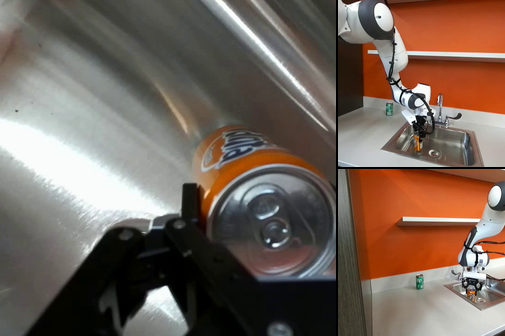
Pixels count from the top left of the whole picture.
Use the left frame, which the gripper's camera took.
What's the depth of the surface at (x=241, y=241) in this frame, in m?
0.143 meters.
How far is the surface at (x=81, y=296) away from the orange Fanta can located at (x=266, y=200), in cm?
8.1 centimeters.
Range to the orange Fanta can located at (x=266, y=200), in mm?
139 millimeters.
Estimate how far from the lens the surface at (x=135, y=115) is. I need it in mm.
221 millimeters.
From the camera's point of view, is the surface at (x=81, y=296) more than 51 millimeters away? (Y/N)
Y.
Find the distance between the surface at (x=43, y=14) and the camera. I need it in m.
0.199 meters.
